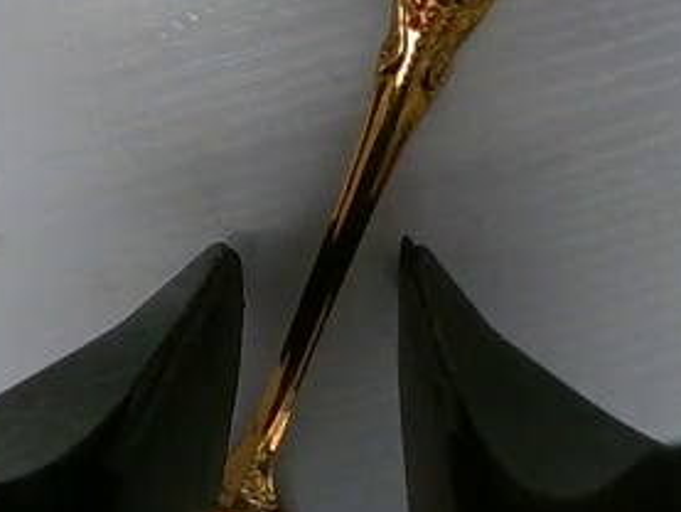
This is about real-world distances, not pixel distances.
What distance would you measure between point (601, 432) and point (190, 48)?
0.09 meters

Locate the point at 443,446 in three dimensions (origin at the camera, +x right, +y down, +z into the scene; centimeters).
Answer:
(0.9, 1.6, 8.3)

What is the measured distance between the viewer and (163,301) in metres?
0.12

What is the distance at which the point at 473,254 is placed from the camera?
14.9 cm

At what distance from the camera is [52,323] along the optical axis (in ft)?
0.52

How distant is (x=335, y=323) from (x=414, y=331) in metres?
0.04

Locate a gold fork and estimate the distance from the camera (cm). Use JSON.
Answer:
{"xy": [421, 28], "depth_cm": 13.5}

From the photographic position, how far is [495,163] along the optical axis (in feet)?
0.47

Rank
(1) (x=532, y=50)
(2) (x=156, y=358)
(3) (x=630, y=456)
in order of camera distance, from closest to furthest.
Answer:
(3) (x=630, y=456)
(2) (x=156, y=358)
(1) (x=532, y=50)

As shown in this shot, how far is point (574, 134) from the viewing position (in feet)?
0.46

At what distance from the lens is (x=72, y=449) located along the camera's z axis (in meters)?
0.07

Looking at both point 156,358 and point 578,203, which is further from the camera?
point 578,203

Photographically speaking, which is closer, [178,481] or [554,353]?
[178,481]

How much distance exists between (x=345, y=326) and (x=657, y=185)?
2.07 inches

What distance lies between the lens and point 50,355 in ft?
0.52

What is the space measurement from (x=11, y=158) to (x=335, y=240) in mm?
51

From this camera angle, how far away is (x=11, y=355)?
16.0cm

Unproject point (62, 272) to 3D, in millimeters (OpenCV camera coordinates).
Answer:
(-44, 2, 154)
